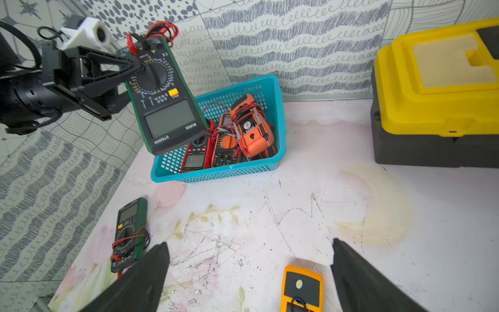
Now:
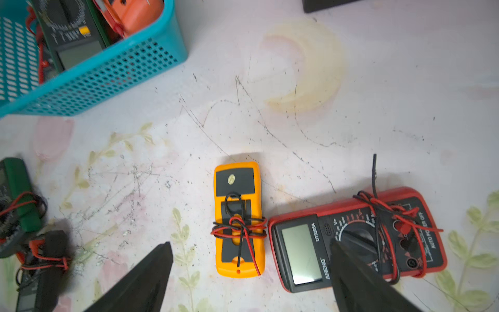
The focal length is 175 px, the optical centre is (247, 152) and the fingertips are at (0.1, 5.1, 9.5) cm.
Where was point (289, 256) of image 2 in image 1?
out of view
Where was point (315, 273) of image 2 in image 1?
out of view
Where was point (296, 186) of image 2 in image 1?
out of view
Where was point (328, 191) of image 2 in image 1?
out of view
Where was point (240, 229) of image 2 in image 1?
out of view
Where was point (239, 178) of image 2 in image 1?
[306, 286]
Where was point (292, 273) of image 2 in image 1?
out of view
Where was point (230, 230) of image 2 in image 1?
out of view
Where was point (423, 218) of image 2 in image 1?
out of view
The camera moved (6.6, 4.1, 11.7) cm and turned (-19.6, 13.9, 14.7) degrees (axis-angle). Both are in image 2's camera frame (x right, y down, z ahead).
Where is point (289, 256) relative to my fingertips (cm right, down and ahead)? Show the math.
In image 1: out of view, so can't triangulate
Depth by eye: about 22.3 cm
Right of the camera: about 5.4 cm
Down from the camera: about 12.3 cm
Offset = (right, down, depth) - fingertips = (5.4, 12.3, 22.3) - (0.1, 5.1, 9.5) = (5.3, 7.2, 12.8) cm
Between the fingers? no
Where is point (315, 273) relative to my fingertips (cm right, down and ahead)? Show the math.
In image 1: out of view, so can't triangulate
Depth by eye: about 21.4 cm
Right of the camera: about 8.4 cm
Down from the camera: about 13.8 cm
Offset = (right, down, depth) - fingertips = (8.4, 13.8, 21.4) - (0.1, 5.1, 9.5) = (8.3, 8.7, 11.9) cm
Between the fingers? no
